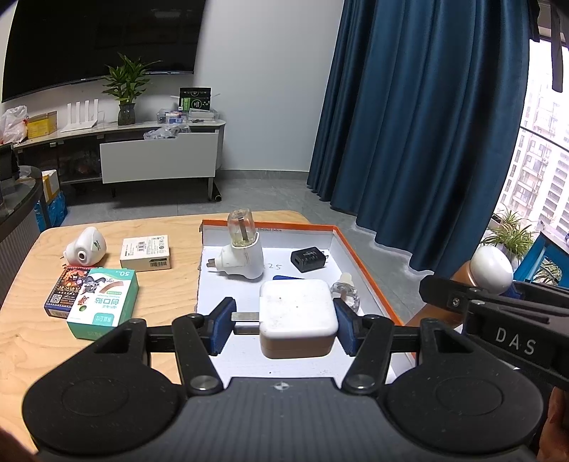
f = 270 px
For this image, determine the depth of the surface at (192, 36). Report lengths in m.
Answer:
The depth is 1.157 meters.
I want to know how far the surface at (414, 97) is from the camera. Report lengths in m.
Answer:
The camera is 1.032 meters from the surface at (414, 97).
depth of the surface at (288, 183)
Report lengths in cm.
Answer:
I'd estimate 194.5 centimeters.
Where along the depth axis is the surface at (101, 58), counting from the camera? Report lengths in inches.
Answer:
39.2 inches.
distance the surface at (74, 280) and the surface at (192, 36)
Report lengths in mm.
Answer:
My estimate is 1576 millimeters.
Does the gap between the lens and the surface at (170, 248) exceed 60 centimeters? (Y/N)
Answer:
N
